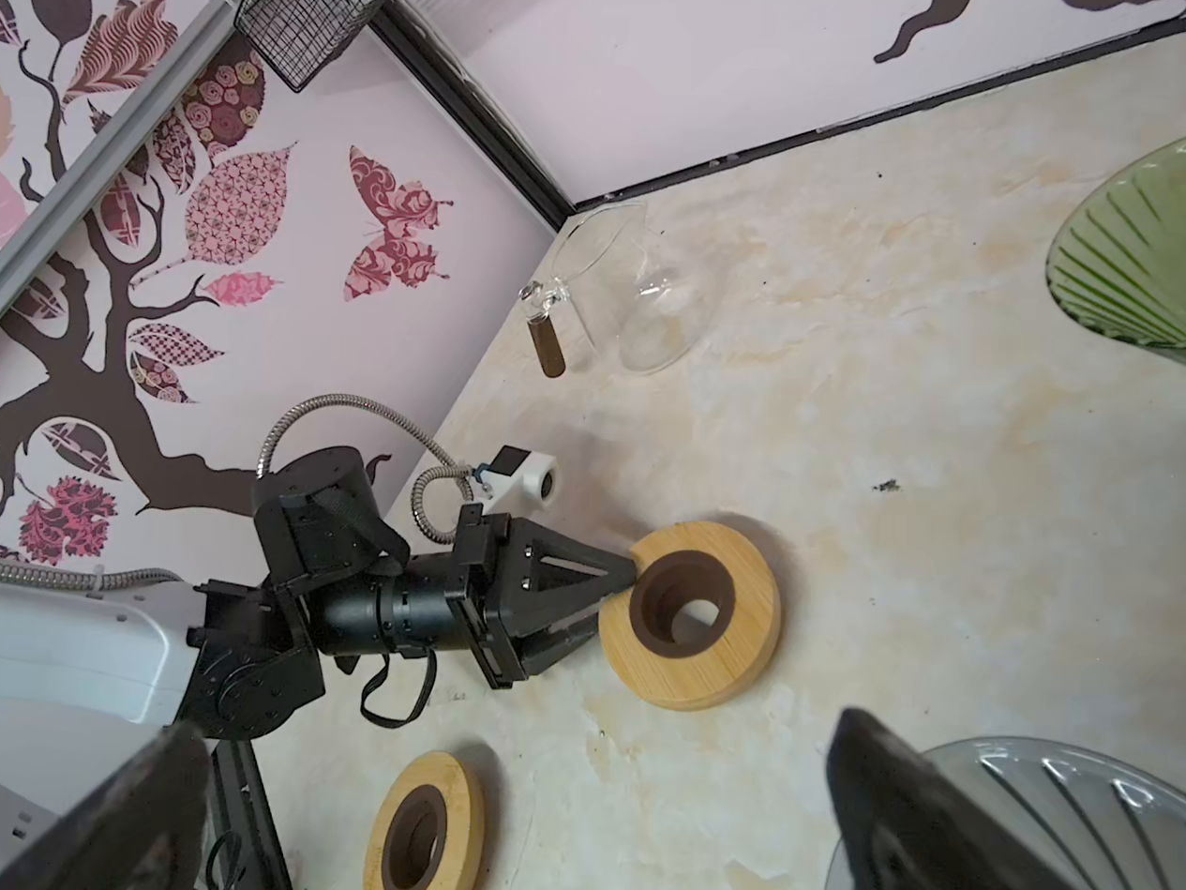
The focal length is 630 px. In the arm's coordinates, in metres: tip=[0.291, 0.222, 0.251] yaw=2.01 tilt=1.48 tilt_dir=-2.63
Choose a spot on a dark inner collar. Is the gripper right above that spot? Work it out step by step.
Dark inner collar: at (703, 625)
Going straight down, the gripper lands: below the picture
Offset right in the picture ≈ -0.056 m
Offset up in the picture ≈ 0.175 m
Picture right, in the arm's axes = (cos(yaw), sin(yaw)) = (cos(2.01), sin(2.01)) = (-0.425, 0.905)
Picture up, in the arm's axes = (-sin(yaw), cos(yaw)) = (-0.905, -0.425)
Move = offset right × picture right + offset up × picture up = -0.056 × (-0.425, 0.905) + 0.175 × (-0.905, -0.425) = (-0.135, -0.125) m
Target = tip + move = (0.291, 0.222) + (-0.135, -0.125) = (0.156, 0.097) m
Distance to move = √((-0.135)² + (-0.125)²) = 0.184 m
Lined up (within 0.02 m)? 0.184 ≥ 0.02, so no
